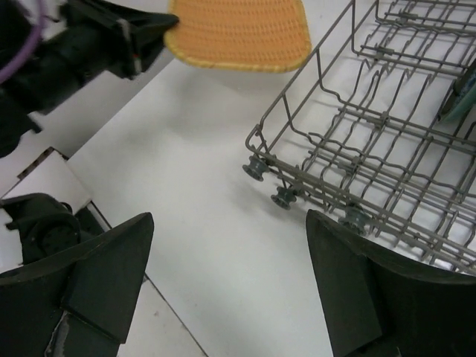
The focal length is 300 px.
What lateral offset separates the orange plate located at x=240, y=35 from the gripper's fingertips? The sideways correction needed to align the end effector with the orange plate is 0.8 cm right.
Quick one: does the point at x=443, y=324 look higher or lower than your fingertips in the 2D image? In the 2D image, the point at x=443, y=324 appears lower than the fingertips.
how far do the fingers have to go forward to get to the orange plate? The approach depth from the fingertips to the orange plate is about 32.9 cm.
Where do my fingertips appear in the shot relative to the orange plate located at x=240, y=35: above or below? In the shot, the fingertips are below the orange plate located at x=240, y=35.
